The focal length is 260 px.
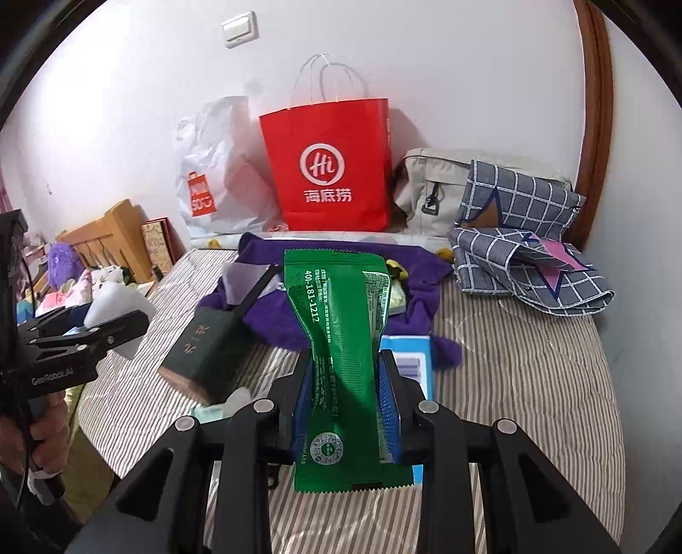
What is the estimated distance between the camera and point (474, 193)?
0.37 m

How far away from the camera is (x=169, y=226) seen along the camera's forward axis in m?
0.79

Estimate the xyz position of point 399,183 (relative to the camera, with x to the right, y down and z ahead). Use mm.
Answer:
(107, -214, 492)

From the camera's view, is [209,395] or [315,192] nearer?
[209,395]

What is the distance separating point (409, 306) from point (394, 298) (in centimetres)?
2.3

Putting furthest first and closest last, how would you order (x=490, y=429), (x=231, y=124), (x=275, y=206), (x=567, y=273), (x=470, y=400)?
(x=275, y=206) > (x=231, y=124) > (x=567, y=273) > (x=470, y=400) > (x=490, y=429)

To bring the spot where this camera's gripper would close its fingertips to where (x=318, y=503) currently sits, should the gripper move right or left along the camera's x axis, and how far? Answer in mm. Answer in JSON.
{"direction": "left", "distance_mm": 30}

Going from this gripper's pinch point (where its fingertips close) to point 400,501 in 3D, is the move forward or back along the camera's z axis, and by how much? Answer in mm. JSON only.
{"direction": "forward", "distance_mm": 63}

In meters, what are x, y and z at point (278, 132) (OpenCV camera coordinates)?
(-0.128, -0.297, 0.418)

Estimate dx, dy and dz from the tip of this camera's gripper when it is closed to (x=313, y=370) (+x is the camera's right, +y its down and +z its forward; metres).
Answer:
(-0.015, -0.004, -0.026)

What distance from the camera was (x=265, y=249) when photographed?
1.612 feet

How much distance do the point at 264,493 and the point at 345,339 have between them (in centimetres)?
7.3

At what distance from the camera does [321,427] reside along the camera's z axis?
0.10 m

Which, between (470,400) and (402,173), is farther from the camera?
(402,173)

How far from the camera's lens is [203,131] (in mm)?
404

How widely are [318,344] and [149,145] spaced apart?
3.017 ft

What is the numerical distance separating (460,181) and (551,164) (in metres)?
0.29

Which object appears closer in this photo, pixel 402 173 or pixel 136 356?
pixel 136 356

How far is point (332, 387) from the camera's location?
0.10 m

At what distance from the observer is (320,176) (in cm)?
46.5

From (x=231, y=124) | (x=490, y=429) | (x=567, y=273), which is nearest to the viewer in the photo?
(x=490, y=429)

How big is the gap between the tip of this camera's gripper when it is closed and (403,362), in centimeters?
13.8

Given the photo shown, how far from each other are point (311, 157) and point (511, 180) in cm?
35.8

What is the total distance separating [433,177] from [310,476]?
470mm

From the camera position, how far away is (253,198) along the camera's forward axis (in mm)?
517

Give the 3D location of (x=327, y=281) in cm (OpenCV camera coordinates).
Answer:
(-0.9, -0.4, 12.2)

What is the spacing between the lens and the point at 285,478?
219 millimetres
